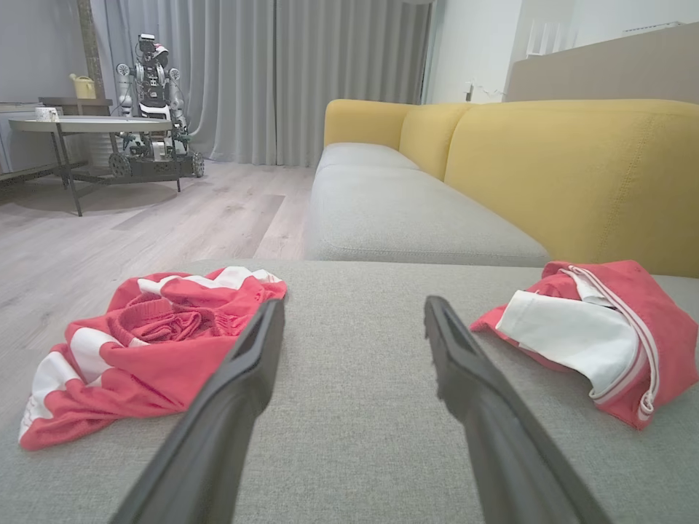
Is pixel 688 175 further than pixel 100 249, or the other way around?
pixel 100 249

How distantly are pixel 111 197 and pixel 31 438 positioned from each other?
2.392m

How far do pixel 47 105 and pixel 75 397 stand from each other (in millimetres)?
2952

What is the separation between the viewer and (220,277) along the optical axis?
1.502ft

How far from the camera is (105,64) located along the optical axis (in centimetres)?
296.5

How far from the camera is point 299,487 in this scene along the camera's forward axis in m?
0.228

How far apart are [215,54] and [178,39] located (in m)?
0.364

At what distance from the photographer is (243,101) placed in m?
3.633

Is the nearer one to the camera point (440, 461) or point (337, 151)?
point (440, 461)

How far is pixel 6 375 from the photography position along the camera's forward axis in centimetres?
78.2

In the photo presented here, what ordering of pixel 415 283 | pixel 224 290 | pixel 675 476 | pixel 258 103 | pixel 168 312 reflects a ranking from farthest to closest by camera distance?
pixel 258 103 > pixel 415 283 > pixel 224 290 > pixel 168 312 > pixel 675 476

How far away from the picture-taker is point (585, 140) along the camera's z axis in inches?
31.27

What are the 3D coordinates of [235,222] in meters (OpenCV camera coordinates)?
(-0.610, -0.212, 1.921)

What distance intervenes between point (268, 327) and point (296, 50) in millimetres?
3990

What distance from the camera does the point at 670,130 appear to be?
65.5 centimetres

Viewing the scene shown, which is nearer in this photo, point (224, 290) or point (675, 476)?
point (675, 476)

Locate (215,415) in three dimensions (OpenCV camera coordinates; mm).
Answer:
(-25, 29, 66)

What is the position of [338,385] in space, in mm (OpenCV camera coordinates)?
(-10, 107, 303)

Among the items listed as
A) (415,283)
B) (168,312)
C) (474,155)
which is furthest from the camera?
(474,155)

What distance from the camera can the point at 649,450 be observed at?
26.2cm

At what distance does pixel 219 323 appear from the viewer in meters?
0.339

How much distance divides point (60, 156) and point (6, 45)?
0.717m

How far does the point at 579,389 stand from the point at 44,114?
234.2 cm
